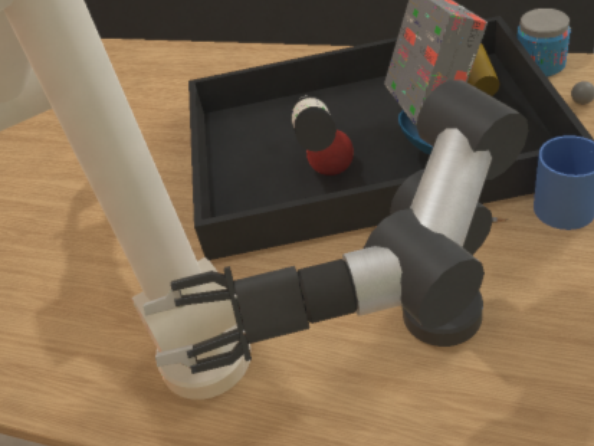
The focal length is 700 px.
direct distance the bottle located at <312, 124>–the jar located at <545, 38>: 0.49 m.
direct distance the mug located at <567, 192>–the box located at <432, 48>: 0.28 m.
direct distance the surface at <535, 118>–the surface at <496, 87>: 0.09 m.
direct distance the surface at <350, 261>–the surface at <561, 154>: 0.52 m.
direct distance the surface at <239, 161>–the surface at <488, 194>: 0.43 m.
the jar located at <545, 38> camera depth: 1.21 m.
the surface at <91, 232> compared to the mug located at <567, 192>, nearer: The mug located at <567, 192>.
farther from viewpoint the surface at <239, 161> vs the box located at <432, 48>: The surface at <239, 161>.
